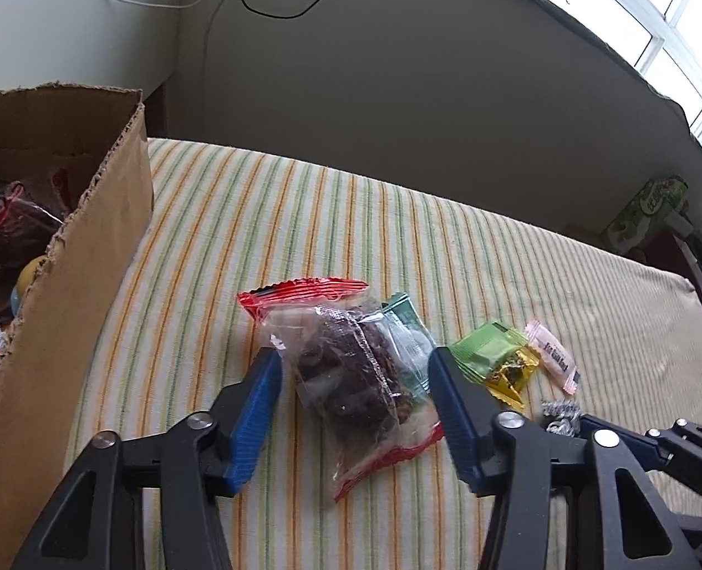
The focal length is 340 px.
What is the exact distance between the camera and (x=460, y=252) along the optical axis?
19.1 centimetres

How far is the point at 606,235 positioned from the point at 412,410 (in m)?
0.97

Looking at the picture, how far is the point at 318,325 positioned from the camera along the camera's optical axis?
0.12 m

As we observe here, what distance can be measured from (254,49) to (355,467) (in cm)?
56.8

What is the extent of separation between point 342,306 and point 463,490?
0.09 meters

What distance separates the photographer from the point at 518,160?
0.60 meters

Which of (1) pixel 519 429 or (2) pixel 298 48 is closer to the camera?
(1) pixel 519 429

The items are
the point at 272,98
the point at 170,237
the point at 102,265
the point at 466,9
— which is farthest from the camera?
the point at 272,98

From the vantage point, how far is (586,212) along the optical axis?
2.344 feet

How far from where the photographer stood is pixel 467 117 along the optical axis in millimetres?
531

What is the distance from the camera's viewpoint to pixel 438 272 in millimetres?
177

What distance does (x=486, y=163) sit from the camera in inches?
24.18

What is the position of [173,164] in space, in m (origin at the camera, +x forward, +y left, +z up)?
(0.167, 0.102, 0.067)

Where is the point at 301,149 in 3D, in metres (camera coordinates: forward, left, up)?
(0.600, 0.093, 0.253)

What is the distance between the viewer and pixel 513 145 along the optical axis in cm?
57.3

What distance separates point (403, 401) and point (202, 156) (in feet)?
0.55

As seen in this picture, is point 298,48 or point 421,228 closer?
point 421,228

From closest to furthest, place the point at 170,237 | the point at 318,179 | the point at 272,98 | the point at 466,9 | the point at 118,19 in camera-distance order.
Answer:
the point at 170,237 → the point at 318,179 → the point at 118,19 → the point at 466,9 → the point at 272,98

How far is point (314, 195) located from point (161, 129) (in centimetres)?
56.1

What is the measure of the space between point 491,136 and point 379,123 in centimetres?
21.7

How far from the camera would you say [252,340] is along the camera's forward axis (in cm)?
13.0

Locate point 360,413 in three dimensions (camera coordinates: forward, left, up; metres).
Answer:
(0.107, -0.003, -0.043)
